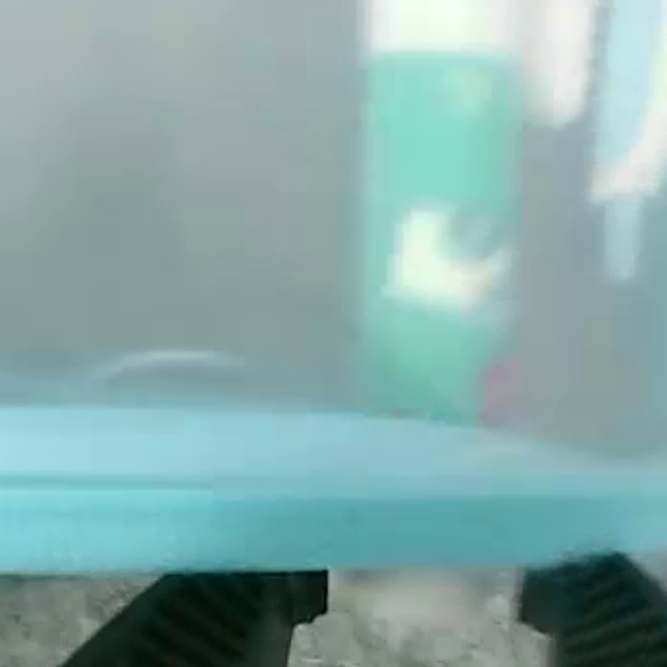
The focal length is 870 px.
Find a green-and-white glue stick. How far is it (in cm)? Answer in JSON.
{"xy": [444, 80], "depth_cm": 14.5}
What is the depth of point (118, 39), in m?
0.138
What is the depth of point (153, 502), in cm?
9.2
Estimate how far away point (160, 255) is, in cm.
15.0
